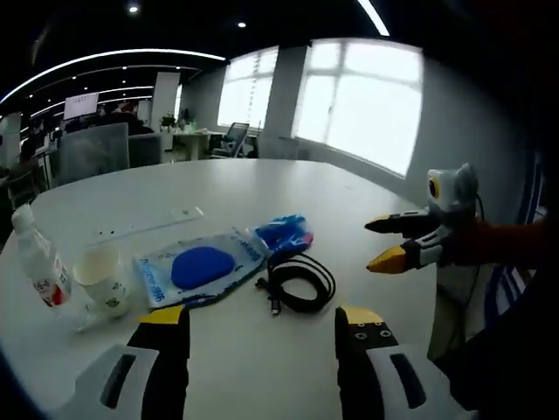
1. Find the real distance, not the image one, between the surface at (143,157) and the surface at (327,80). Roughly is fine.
262cm
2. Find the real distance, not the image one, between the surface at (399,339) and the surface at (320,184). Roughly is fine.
72cm
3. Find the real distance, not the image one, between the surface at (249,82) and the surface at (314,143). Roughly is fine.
222cm
